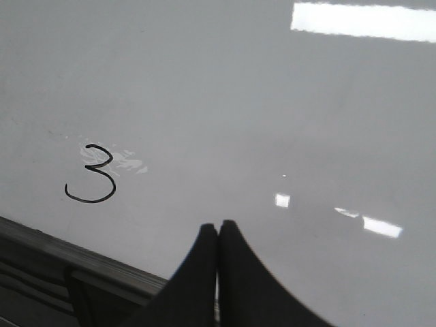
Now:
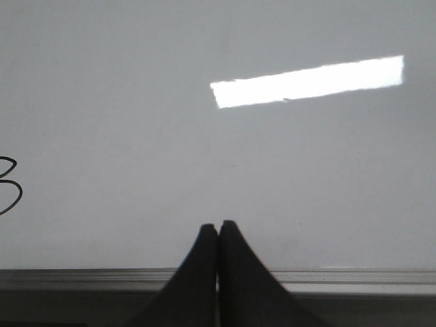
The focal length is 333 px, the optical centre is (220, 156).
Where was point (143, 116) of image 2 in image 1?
[238, 152]
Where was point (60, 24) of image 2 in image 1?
[170, 14]
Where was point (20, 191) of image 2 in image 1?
[114, 187]
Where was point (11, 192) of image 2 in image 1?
[106, 185]
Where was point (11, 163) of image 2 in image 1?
[107, 157]
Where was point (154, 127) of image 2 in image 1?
[247, 168]
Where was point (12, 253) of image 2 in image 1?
[102, 241]
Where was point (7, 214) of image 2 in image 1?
[100, 204]
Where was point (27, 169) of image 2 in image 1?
[121, 168]
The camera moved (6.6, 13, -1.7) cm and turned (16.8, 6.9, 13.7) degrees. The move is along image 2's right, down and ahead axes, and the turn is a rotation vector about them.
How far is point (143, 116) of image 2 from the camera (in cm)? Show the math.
Match in image 1: (238, 152)
Lens distortion: small
With the camera's turn undone = (238, 152) rotated by (-16.8, -6.9, -13.7) degrees = (208, 252)
Parallax in y = 252 - 116 = 136 px
Pixels from centre = 252 - 156 = 96 px
Depth = (focal length × move down - pixels from centre × move ahead) / parallax = (333 × 13 - 96 × (-1.7)) / 136 = (4329 - (-163.2)) / 136 = 4492.2 / 136 = 33.0 cm
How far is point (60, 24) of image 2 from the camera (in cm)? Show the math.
Match in image 1: (170, 14)
Lens distortion: small
With the camera's turn undone = (170, 14) rotated by (-16.8, -6.9, -13.7) degrees = (113, 136)
Parallax in y = 136 - 24 = 112 px
Pixels from centre = 136 - 156 = -20 px
Depth = (focal length × move down - pixels from centre × move ahead) / parallax = (333 × 13 - (-20) × (-1.7)) / 112 = (4329 - 34) / 112 = 4295 / 112 = 38.3 cm
